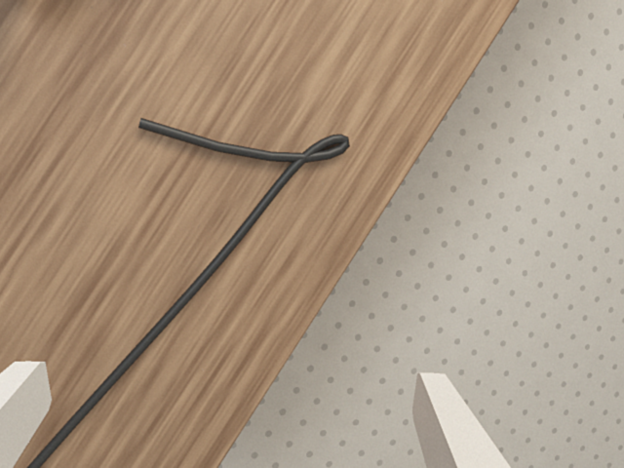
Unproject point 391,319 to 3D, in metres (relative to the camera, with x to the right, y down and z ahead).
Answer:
(0.169, 0.182, 1.097)

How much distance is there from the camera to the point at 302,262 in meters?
0.355

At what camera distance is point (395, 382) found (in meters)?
1.122

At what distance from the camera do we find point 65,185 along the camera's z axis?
30.6cm

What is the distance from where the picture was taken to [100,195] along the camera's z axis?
0.313 meters

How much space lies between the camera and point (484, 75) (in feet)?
3.519

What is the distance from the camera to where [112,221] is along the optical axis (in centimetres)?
31.7

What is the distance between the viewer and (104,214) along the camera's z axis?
0.315 metres

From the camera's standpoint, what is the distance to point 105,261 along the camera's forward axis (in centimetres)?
31.9

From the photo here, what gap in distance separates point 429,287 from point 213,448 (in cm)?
82.0

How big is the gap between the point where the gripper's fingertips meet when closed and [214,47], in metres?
0.270

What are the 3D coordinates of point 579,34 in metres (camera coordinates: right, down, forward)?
(0.576, -0.430, 1.121)

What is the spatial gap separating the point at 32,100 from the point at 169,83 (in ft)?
0.259

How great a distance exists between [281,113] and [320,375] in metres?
0.825

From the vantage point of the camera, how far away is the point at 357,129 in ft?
1.155

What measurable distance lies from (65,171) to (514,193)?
102.0 cm

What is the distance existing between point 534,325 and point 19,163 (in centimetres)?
116.4

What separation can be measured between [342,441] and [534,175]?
2.351ft

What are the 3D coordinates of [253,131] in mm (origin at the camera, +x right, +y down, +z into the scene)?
(-39, -67, 333)
